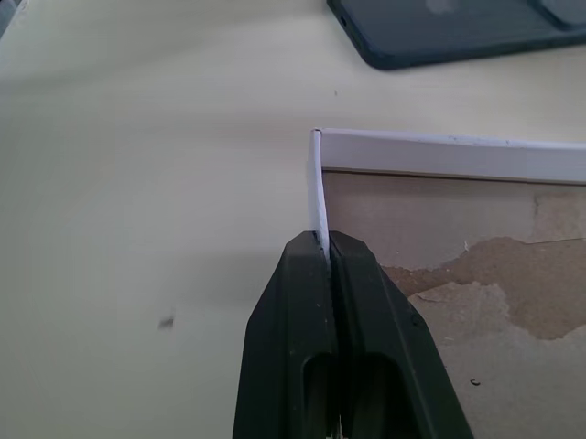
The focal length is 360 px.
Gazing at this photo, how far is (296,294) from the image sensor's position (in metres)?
0.067

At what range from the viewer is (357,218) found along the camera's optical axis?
115mm

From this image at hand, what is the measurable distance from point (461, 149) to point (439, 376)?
83mm

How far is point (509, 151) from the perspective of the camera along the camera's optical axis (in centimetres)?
11.8

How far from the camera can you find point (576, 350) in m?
0.102

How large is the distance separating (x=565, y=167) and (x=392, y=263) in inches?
2.96

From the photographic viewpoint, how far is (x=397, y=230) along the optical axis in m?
0.114

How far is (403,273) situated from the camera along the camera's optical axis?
108mm

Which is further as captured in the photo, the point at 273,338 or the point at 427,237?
the point at 427,237

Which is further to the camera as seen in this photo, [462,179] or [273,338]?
[462,179]

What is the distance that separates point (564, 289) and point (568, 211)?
0.031 meters

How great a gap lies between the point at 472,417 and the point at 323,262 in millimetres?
57

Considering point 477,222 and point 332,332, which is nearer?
point 332,332

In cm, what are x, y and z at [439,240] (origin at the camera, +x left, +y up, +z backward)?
(-4.8, -0.7, -11.4)

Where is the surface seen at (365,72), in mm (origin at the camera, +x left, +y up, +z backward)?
(-44, 84, -206)

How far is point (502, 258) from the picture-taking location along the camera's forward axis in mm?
114

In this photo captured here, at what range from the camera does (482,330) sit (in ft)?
0.333

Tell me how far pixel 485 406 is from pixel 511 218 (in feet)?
0.206

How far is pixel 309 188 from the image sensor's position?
11.7 cm

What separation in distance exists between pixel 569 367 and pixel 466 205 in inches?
2.13

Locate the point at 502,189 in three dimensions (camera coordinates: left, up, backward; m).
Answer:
(-0.076, 0.010, -0.127)
